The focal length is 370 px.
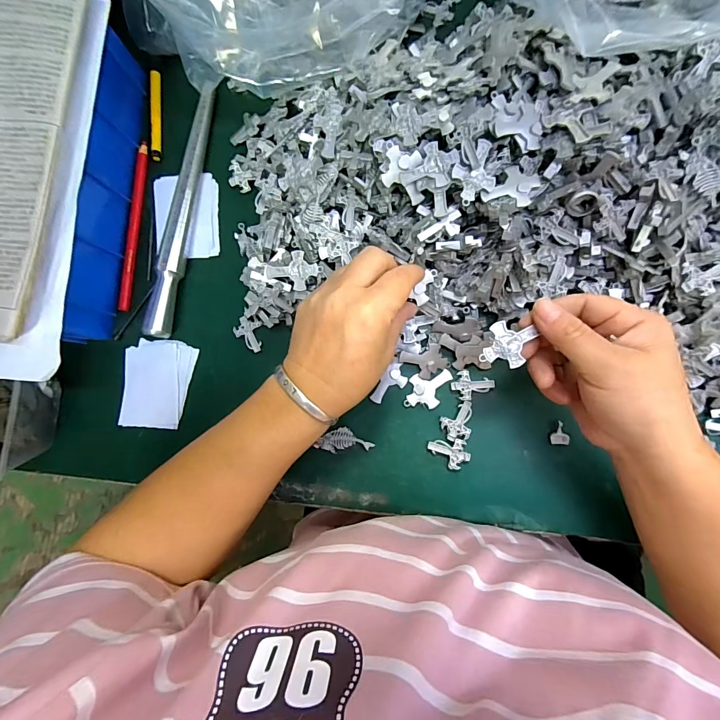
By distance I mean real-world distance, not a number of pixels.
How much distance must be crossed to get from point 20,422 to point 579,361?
42.4cm

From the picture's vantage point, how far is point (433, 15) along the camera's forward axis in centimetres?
34.6

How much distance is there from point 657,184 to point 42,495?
5.219 ft

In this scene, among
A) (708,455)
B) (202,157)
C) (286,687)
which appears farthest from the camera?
(202,157)

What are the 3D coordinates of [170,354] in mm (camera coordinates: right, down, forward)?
(-174, -5, 341)

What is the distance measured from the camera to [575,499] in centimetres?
30.4

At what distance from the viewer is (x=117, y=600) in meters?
0.19

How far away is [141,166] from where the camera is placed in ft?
1.17

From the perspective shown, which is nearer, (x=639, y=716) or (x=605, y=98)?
(x=639, y=716)

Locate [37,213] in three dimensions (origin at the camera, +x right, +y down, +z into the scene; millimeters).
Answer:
(-220, -100, 253)

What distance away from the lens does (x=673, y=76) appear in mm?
268

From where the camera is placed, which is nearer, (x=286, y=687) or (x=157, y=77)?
(x=286, y=687)

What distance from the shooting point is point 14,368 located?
0.26 m

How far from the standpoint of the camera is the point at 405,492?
1.043 ft

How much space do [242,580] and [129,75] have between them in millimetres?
430

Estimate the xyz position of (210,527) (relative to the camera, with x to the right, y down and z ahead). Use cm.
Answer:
(-9.4, 10.6, 23.5)

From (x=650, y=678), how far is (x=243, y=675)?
0.17 m

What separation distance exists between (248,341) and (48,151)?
7.35 inches

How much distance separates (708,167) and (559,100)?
114mm

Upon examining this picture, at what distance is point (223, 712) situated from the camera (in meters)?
0.14

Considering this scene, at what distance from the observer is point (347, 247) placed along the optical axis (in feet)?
0.95

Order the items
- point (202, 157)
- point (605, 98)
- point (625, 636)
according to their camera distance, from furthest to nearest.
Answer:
1. point (202, 157)
2. point (605, 98)
3. point (625, 636)
